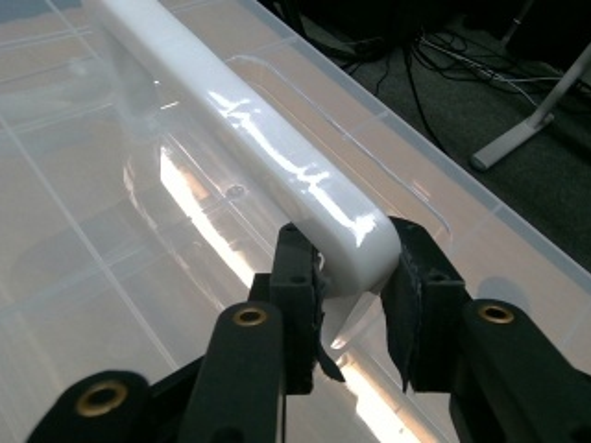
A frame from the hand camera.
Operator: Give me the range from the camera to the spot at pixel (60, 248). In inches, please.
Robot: The depth is 12.2 in.
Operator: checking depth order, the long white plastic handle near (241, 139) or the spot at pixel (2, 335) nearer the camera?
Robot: The nearer one is the long white plastic handle near (241, 139).
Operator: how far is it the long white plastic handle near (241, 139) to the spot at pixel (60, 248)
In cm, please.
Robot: Around 26.8 cm, point to point.
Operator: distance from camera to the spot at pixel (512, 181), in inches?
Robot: Its depth is about 52.8 in.
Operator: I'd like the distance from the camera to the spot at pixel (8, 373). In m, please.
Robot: Around 0.262 m.
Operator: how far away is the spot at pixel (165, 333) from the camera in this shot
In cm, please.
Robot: Depth: 28.4 cm.
